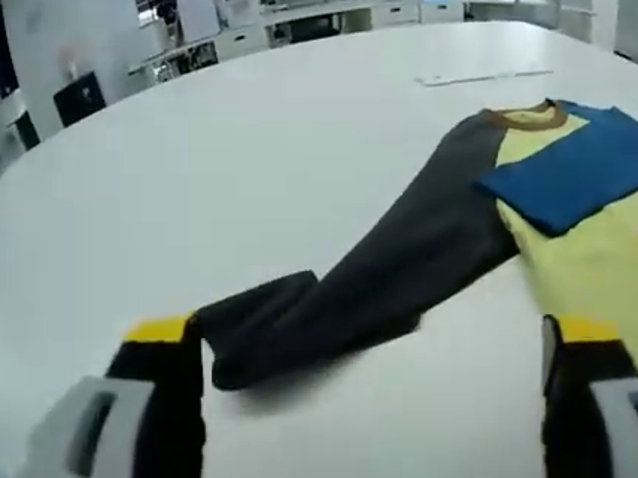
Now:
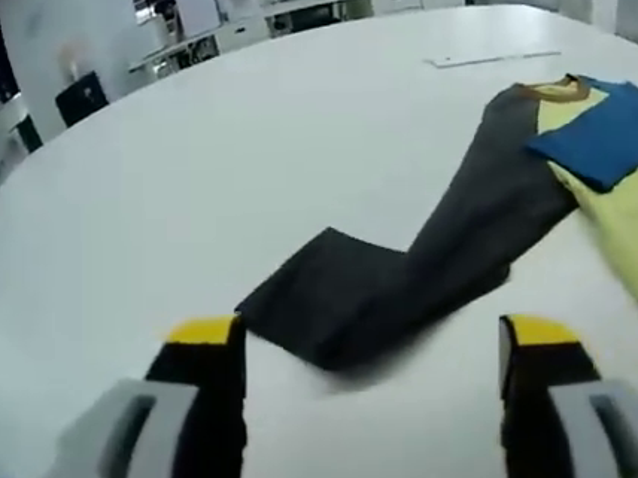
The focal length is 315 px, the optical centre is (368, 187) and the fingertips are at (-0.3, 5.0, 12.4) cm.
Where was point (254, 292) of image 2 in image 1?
[221, 301]
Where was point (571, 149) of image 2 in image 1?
[526, 187]
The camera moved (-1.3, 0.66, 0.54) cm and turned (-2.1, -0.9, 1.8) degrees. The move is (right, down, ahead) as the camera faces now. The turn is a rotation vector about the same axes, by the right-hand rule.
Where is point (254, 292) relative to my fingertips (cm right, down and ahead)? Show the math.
In image 1: (221, 301)
Lens distortion: too large to triangulate
Depth ≈ 18.8 cm
Right of the camera ≈ -7.5 cm
Down from the camera ≈ 6.9 cm
Offset = (right, down, depth) - fingertips = (-7.5, 6.9, 18.8) - (-0.3, 5.0, 12.4) = (-7.2, 1.9, 6.4) cm
Would closing now pinch that exact spot? no
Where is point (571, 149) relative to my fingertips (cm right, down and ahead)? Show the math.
In image 1: (526, 187)
Lens distortion: too large to triangulate
Depth ≈ 25.8 cm
Right of the camera ≈ 19.8 cm
Down from the camera ≈ -3.7 cm
Offset = (right, down, depth) - fingertips = (19.8, -3.7, 25.8) - (-0.3, 5.0, 12.4) = (20.1, -8.7, 13.4) cm
Would closing now pinch that exact spot? no
